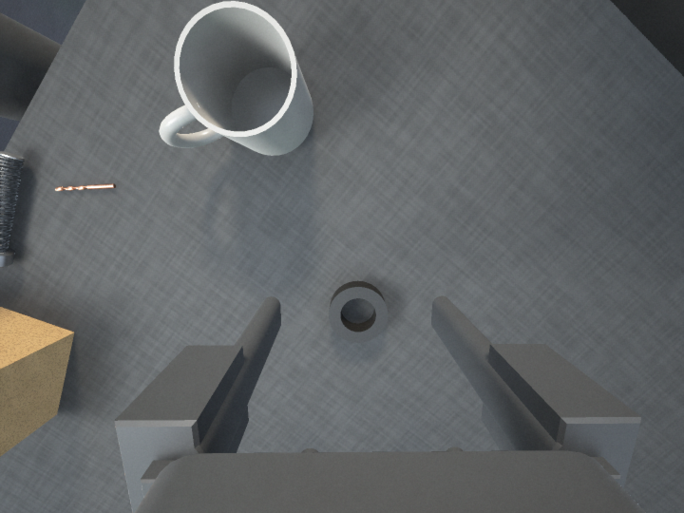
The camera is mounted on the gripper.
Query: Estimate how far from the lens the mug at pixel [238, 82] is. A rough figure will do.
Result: 25 centimetres
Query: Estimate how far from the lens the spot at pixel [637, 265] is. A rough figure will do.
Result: 27 centimetres
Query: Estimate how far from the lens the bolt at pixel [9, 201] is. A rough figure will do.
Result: 26 centimetres
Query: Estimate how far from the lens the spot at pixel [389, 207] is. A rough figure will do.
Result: 27 centimetres
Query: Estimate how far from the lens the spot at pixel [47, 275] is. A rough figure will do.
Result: 29 centimetres
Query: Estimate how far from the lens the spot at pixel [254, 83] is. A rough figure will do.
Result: 25 centimetres
